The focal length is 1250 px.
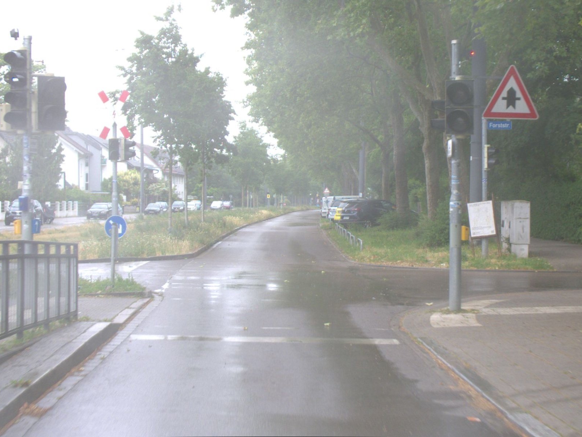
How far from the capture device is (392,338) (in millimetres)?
14039

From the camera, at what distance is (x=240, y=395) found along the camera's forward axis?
9.75m

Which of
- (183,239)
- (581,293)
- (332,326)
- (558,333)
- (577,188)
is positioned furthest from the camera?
(577,188)

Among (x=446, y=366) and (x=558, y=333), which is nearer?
(x=446, y=366)

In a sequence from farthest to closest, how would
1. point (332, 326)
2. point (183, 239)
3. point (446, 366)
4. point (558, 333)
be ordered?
point (183, 239)
point (332, 326)
point (558, 333)
point (446, 366)

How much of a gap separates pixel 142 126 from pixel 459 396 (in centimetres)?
2243

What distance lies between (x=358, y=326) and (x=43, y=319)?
14.1ft

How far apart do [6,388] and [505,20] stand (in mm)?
10847

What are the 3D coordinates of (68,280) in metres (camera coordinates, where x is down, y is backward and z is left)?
(0.69, -14.01, 2.50)

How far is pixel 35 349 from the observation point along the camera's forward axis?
11.3m

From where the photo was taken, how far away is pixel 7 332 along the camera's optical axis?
10.9 m

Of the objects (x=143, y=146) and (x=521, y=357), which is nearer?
(x=521, y=357)

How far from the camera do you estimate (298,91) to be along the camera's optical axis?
2241 inches

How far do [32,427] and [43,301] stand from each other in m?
4.51

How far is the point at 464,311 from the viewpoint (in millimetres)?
17010

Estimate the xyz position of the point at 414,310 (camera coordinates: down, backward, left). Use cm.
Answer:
(128, -1757, -173)

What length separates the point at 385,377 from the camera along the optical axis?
11006 mm

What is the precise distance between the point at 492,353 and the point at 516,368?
3.87 feet

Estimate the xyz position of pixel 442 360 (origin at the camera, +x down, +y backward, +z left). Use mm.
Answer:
(1380, -12246, -1480)

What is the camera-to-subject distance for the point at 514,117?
1719 cm

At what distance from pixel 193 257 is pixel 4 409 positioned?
77.6 feet

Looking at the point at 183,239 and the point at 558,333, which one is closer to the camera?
the point at 558,333

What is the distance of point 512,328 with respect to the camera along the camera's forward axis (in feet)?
48.1
